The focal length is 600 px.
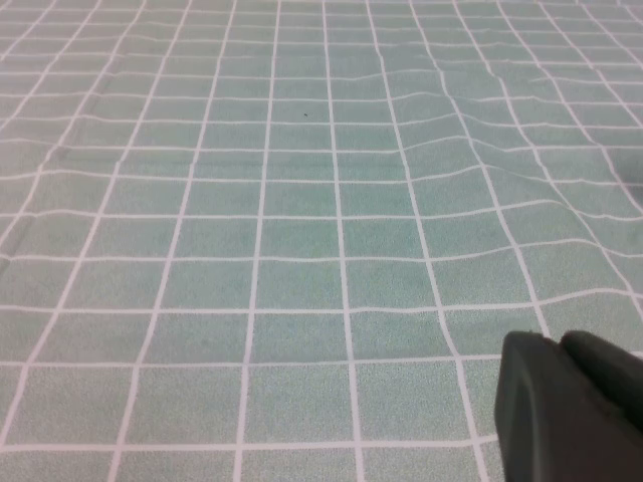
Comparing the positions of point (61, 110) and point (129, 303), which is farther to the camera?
point (61, 110)

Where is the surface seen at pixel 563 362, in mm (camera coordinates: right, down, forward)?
(38, 18, 96)

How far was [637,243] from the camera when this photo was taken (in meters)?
0.339

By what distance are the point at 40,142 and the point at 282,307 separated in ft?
0.756

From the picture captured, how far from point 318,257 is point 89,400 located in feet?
0.440

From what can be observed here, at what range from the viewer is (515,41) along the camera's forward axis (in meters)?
0.568

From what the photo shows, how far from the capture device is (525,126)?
1.451ft

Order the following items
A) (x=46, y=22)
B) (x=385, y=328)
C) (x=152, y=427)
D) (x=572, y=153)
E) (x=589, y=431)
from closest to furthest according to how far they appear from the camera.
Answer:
1. (x=589, y=431)
2. (x=152, y=427)
3. (x=385, y=328)
4. (x=572, y=153)
5. (x=46, y=22)

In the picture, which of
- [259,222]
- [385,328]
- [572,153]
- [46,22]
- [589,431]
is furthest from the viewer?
[46,22]

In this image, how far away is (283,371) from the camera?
0.270m

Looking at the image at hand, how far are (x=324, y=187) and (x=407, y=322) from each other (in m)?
0.124

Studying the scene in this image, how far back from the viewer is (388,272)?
12.57 inches

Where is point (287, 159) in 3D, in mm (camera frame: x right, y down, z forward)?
(-20, -61, 407)

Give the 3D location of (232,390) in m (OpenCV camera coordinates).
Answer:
(-0.037, 0.061, 0.263)

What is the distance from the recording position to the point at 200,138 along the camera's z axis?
428 mm

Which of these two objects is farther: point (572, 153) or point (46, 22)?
point (46, 22)

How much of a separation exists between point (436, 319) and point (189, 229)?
15.0 centimetres

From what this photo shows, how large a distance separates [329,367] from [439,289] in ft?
0.242

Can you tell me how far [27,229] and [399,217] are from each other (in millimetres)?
212

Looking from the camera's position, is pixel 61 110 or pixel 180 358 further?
pixel 61 110

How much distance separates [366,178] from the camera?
39.0 cm

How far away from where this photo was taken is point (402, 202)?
1.208 ft

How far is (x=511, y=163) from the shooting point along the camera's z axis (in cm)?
40.1
